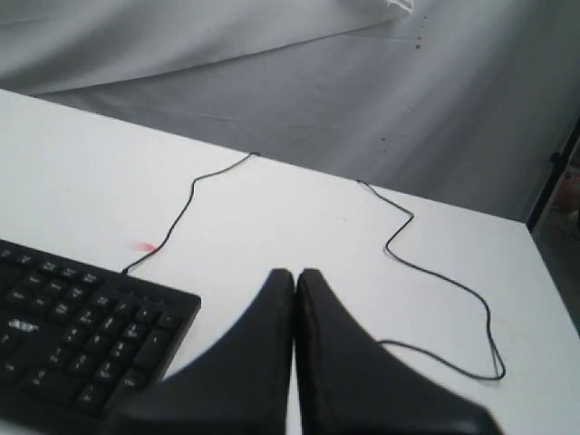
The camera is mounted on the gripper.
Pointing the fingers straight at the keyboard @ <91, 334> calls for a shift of 153 millimeters to the left and 148 millimeters down.
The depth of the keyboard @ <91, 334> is 350 millimeters.
